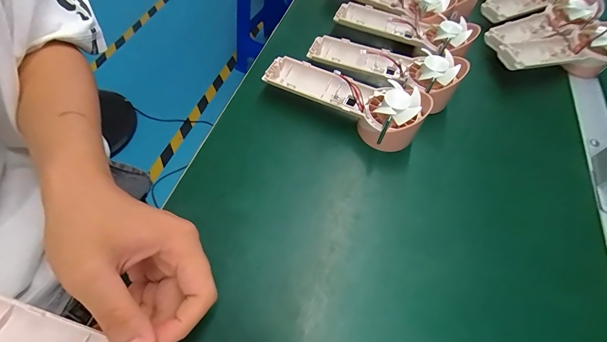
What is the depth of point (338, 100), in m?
0.30
